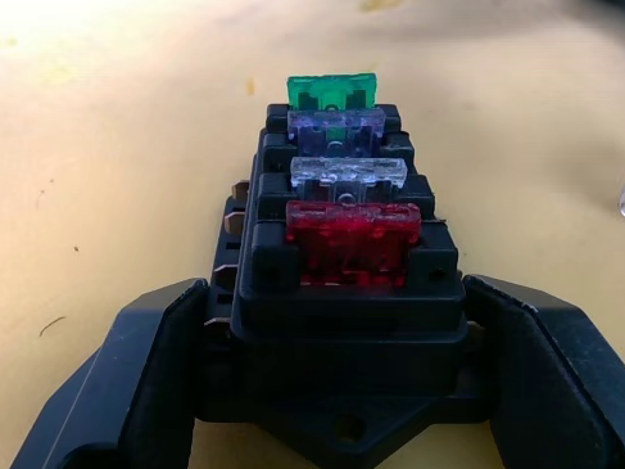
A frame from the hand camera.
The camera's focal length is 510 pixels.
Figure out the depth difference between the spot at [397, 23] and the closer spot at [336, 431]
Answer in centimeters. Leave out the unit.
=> 12.7
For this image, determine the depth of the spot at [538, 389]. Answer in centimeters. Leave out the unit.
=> 7.0
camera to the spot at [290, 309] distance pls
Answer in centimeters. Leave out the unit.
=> 7.6
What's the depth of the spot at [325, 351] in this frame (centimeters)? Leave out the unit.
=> 7.7
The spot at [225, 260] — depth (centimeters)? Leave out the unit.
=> 10.1
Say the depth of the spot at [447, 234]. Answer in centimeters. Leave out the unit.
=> 8.1
